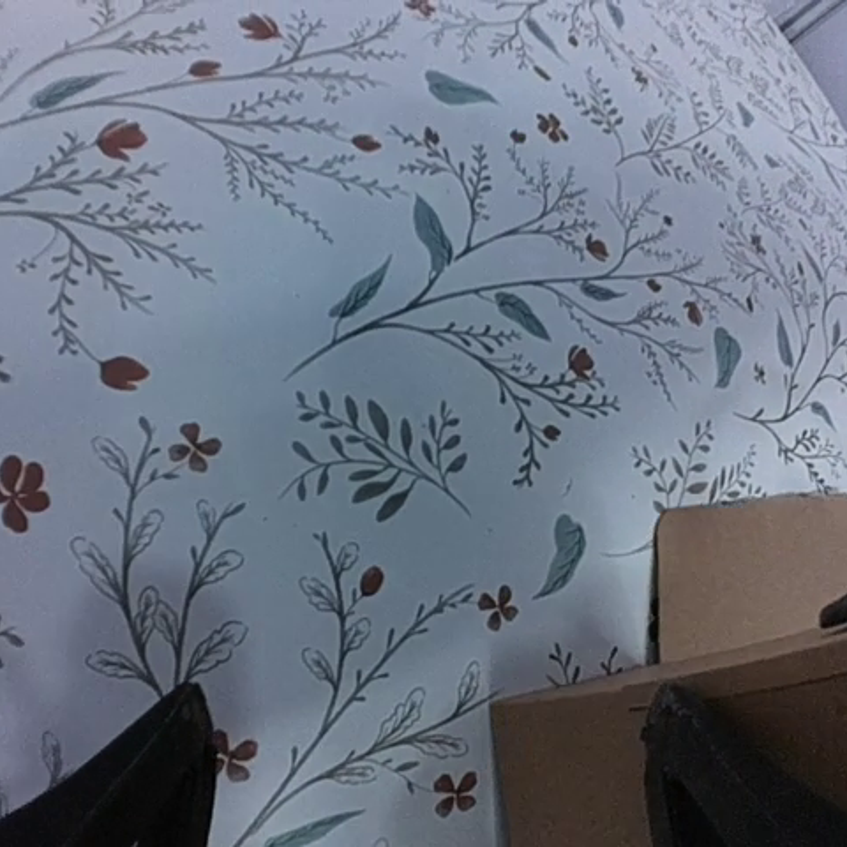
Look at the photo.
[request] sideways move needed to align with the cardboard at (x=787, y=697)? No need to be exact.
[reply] Just about 0.05 meters right.
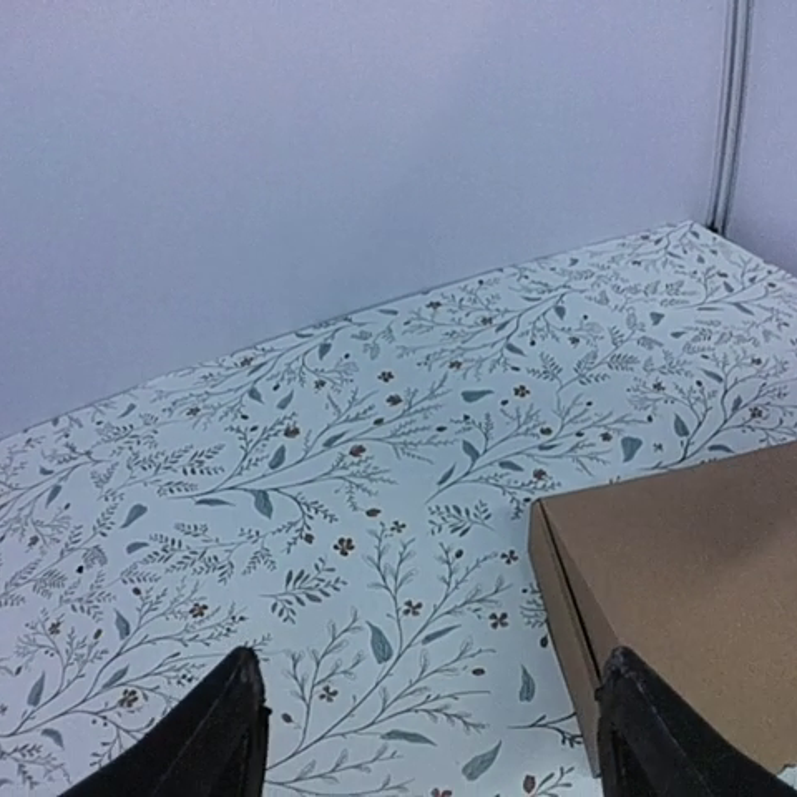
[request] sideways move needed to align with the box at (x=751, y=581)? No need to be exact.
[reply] Just about 0.18 meters right.
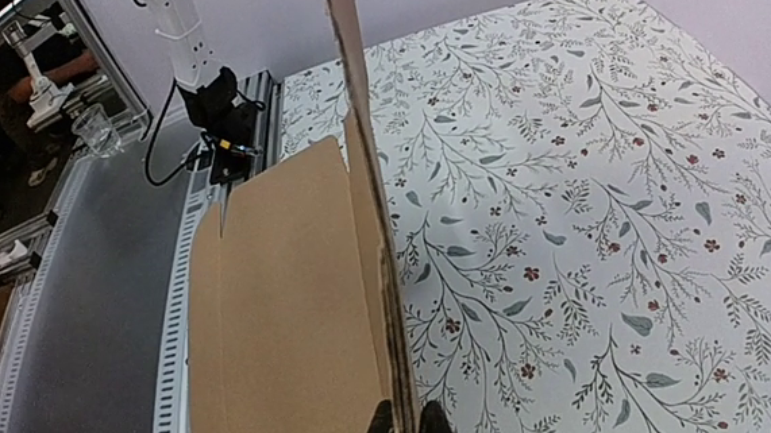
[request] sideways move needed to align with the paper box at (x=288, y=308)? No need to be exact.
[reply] Just about 0.12 meters left.
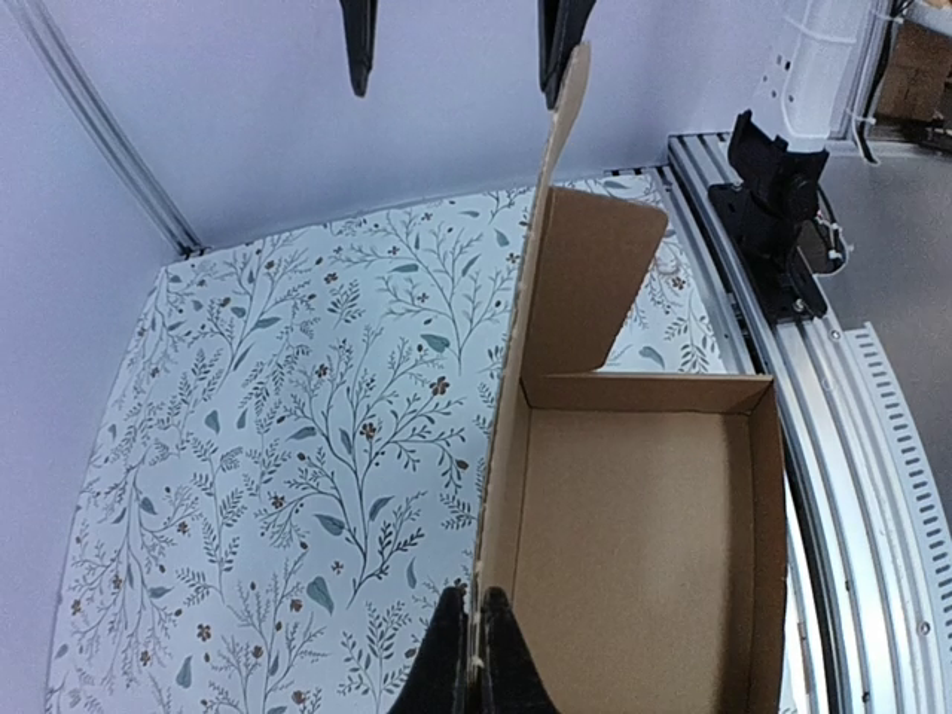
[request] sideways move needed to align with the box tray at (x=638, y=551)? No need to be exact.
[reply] Just about 0.12 meters right.
